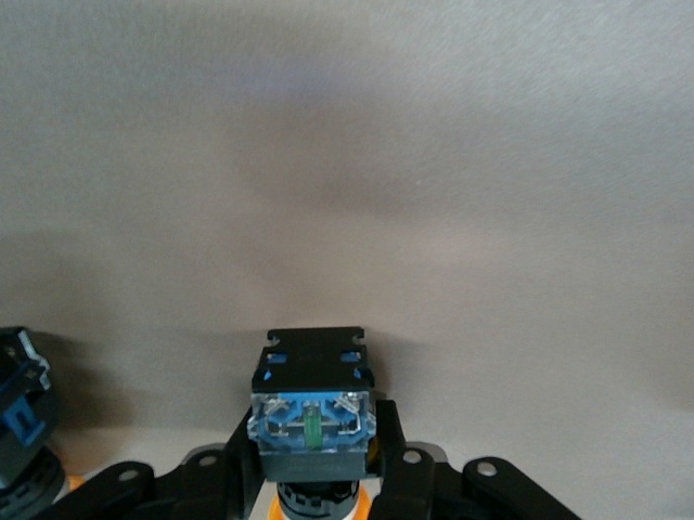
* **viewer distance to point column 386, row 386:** 15 cm
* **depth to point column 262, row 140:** 11 cm
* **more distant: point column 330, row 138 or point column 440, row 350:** point column 440, row 350
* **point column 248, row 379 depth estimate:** 15 cm
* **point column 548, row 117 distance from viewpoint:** 11 cm
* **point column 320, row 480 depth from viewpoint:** 13 cm
